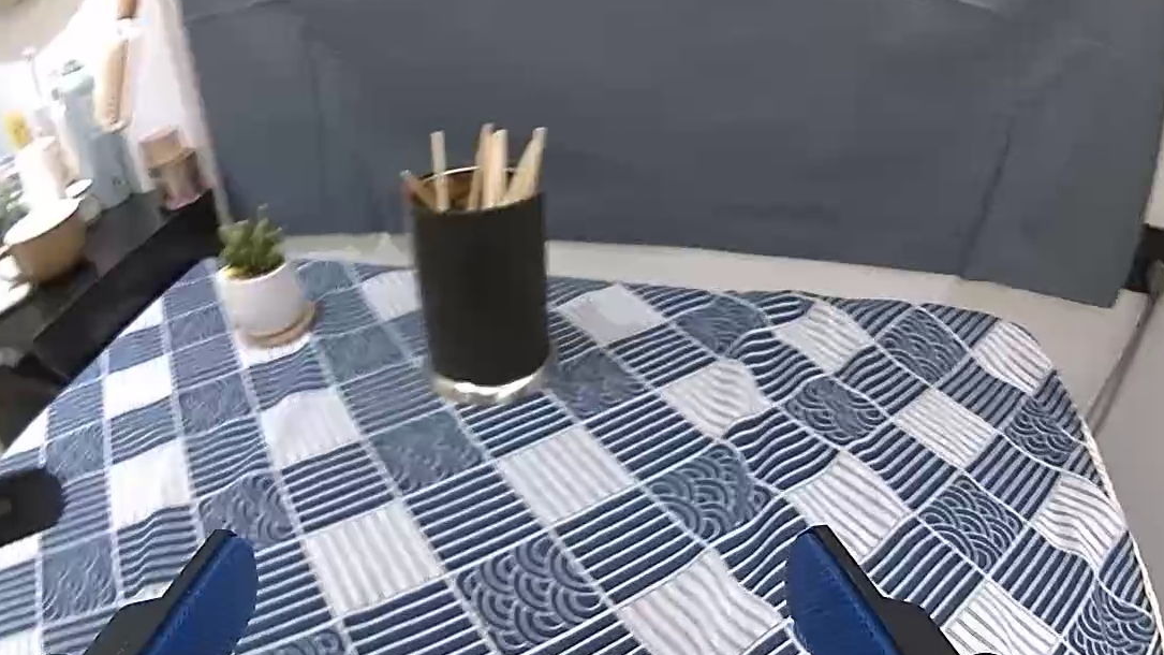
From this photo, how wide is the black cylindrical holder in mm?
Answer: 96
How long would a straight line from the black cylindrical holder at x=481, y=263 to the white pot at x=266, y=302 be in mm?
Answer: 245
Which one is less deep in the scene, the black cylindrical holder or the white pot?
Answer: black cylindrical holder
